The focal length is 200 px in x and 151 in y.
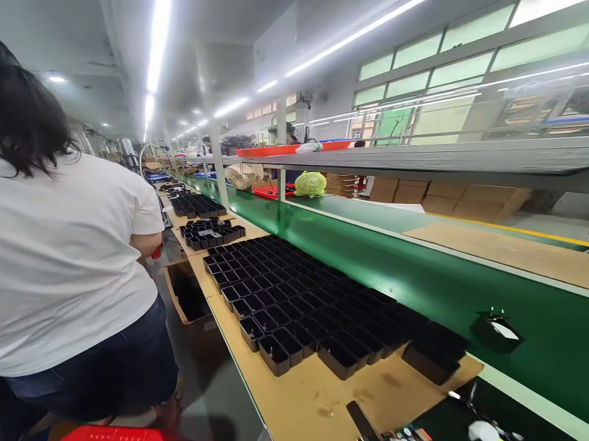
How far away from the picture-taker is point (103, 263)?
0.295 meters

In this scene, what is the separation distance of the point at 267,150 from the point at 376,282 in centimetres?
69.1

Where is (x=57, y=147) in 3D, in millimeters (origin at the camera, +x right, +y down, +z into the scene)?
(-363, -155, 221)

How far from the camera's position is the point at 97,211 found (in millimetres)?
263

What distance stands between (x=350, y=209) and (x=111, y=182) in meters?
1.724

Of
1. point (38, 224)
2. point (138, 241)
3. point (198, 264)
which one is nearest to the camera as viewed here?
point (38, 224)

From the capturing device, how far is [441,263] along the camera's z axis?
0.862 m

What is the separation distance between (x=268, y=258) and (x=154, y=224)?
381mm

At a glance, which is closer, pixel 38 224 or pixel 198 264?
pixel 38 224

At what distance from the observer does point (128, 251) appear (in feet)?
1.170

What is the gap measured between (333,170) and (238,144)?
761 mm

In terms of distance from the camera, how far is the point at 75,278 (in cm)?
25.8

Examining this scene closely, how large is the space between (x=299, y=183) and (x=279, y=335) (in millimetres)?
1335

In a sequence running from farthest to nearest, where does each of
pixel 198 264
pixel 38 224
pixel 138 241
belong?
pixel 198 264 > pixel 138 241 > pixel 38 224

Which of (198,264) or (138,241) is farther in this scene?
(198,264)

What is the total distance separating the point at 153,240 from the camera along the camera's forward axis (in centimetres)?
46.7

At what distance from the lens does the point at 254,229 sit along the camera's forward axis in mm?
964

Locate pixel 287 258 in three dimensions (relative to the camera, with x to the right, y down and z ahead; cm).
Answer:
(-2.5, 16.2, 68.1)

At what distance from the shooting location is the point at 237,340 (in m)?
0.423

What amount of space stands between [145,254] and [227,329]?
1.070 ft

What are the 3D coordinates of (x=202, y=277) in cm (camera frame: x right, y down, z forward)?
(-27.4, 23.9, 58.4)

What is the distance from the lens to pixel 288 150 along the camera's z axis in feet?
2.519
